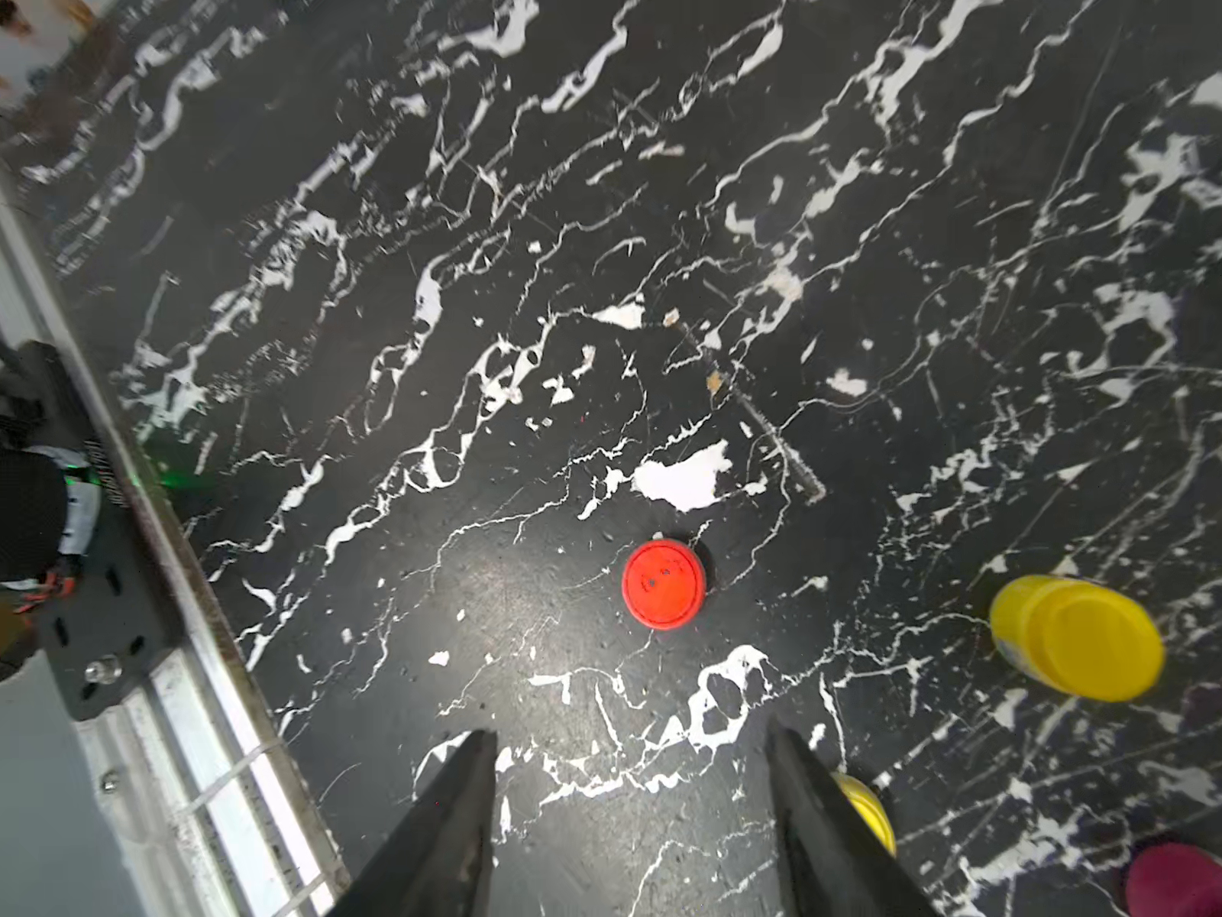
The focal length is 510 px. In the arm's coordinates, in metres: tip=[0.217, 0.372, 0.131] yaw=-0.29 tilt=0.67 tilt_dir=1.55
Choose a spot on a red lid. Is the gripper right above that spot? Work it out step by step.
Red lid: pixel (663, 585)
Where the gripper would land: (696, 652)
Gap right in the picture ≈ -0.012 m
Gap up in the picture ≈ 0.025 m
Picture right, in the arm's axes = (cos(yaw), sin(yaw)) = (cos(-0.29), sin(-0.29)) = (0.958, -0.286)
Picture up, in the arm's axes = (-sin(yaw), cos(yaw)) = (0.286, 0.958)
Move = gap right · picture right + gap up · picture up = -0.012 · (0.958, -0.286) + 0.025 · (0.286, 0.958) = (-0.004, 0.027) m
Goal = tip + move = (0.217, 0.372) + (-0.004, 0.027) = (0.213, 0.399) m
Distance to move = √((-0.004)² + 0.027²) = 0.027 m
Lined up (within 0.02 m)? 0.027 ≥ 0.02, so no
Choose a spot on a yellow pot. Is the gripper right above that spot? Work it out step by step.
Yellow pot: pixel (1071, 635)
Where the gripper would land: (696, 652)
Gap right in the picture ≈ 0.117 m
Gap up in the picture ≈ 0.014 m
Picture right, in the arm's axes = (cos(yaw), sin(yaw)) = (cos(-0.29), sin(-0.29)) = (0.958, -0.286)
Picture up, in the arm's axes = (-sin(yaw), cos(yaw)) = (0.286, 0.958)
Move = gap right · picture right + gap up · picture up = 0.117 · (0.958, -0.286) + 0.014 · (0.286, 0.958) = (0.116, -0.020) m
Goal = tip + move = (0.217, 0.372) + (0.116, -0.020) = (0.333, 0.352) m
Distance to move = √(0.116² + (-0.020)²) = 0.118 m
Lined up (within 0.02 m)? 0.118 ≥ 0.02, so no
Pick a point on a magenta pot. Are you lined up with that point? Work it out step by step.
Magenta pot: pixel (1191, 881)
Where the gripper would land: (696, 652)
Gap right in the picture ≈ 0.151 m
Gap up in the picture ≈ -0.054 m
Picture right, in the arm's axes = (cos(yaw), sin(yaw)) = (cos(-0.29), sin(-0.29)) = (0.958, -0.286)
Picture up, in the arm's axes = (-sin(yaw), cos(yaw)) = (0.286, 0.958)
Move = gap right · picture right + gap up · picture up = 0.151 · (0.958, -0.286) + (-0.054) · (0.286, 0.958) = (0.129, -0.095) m
Goal = tip + move = (0.217, 0.372) + (0.129, -0.095) = (0.346, 0.277) m
Distance to move = √(0.129² + (-0.095)²) = 0.160 m
Lined up (within 0.02 m)? 0.160 ≥ 0.02, so no
